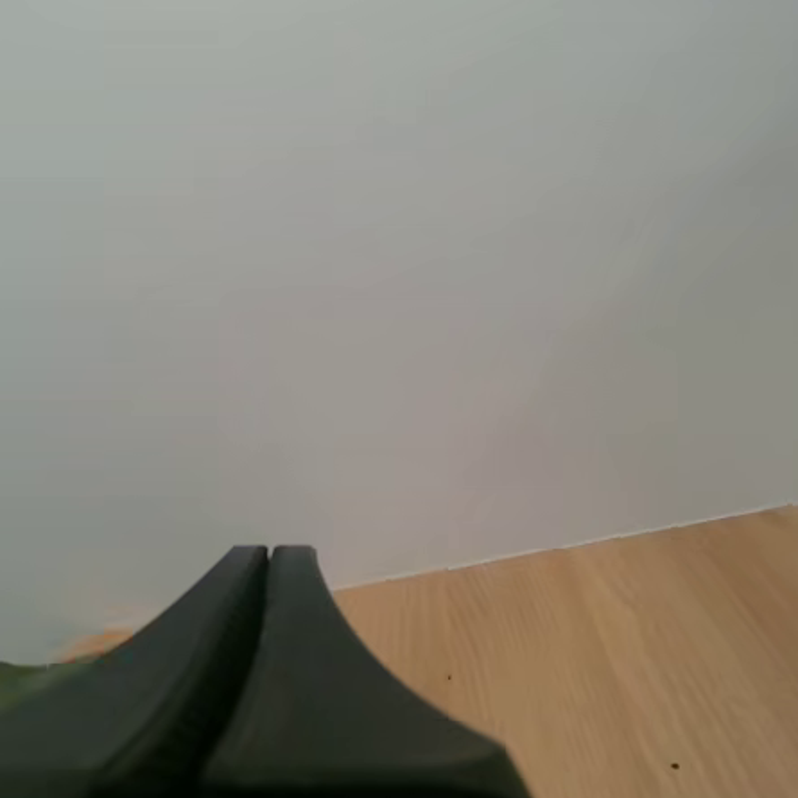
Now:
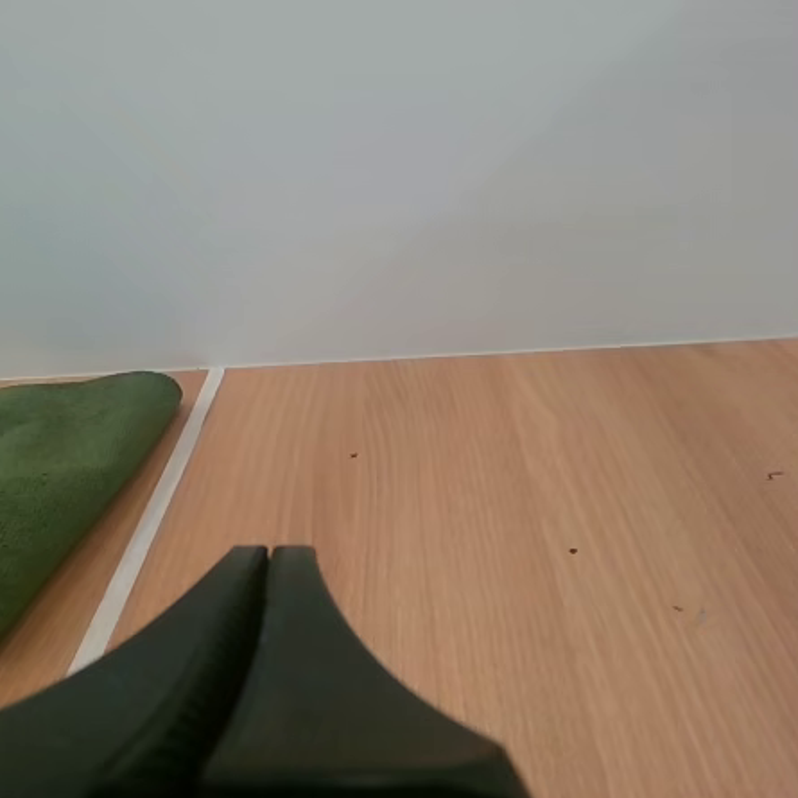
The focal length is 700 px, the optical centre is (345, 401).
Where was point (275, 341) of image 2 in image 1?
[356, 561]
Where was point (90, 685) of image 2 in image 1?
on the gripper
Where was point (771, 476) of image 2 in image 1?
out of view
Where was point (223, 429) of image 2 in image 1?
hidden
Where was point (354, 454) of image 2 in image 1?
[447, 675]
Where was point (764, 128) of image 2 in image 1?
[769, 320]
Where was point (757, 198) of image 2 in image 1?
[779, 377]
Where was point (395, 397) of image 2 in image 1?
[476, 606]
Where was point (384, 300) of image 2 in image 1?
[451, 512]
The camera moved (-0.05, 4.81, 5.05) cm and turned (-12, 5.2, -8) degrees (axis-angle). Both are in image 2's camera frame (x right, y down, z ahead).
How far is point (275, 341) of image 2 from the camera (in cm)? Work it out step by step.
In image 1: (356, 561)
Lens distortion: small
Without the rotation = (356, 561) rotated by (12, -5.2, 8) degrees = (281, 408)
Shift in y = 408 - 341 = 67 px
Pixels from centre = 408 - 401 = 7 px
Depth = (focal length * move down - pixels from centre * move ahead) / shift = (700 * 4.81 - 7 * 5.05) / 67 = (3367 - 35.35) / 67 = 3331.65 / 67 = 49.7 cm
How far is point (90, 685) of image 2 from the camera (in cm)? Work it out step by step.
In image 1: it moves with the camera, so can't triangulate
Estimated depth ≈ 7.1 cm
